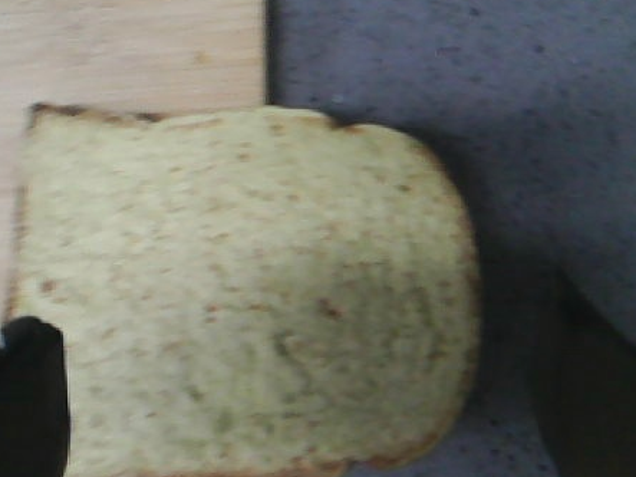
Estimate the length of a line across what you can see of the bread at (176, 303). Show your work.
Real span ≈ 14.2 cm
Opposite edges: (10, 302), (477, 305)
Span in pixels = sqrt((477 - 10)^2 + (305 - 302)^2) = 467 px
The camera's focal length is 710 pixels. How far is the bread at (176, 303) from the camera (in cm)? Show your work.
Depth = focal length * real span / span in pixels = 710 * 14.2 / 467 = 21.6 cm
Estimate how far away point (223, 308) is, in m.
0.214
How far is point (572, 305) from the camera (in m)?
0.110
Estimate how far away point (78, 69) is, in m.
0.250
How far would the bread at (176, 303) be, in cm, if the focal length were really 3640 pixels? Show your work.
Depth = focal length * real span / span in pixels = 3640 * 14.2 / 467 = 110.7 cm
